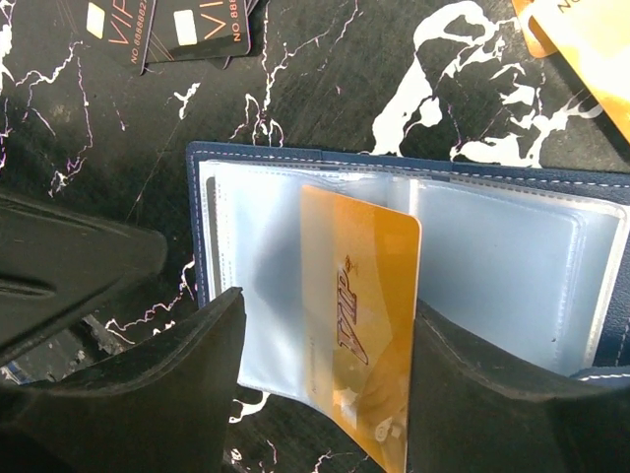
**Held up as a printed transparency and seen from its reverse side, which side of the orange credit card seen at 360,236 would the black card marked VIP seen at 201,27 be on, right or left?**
right

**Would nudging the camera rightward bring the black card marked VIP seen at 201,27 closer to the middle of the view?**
no

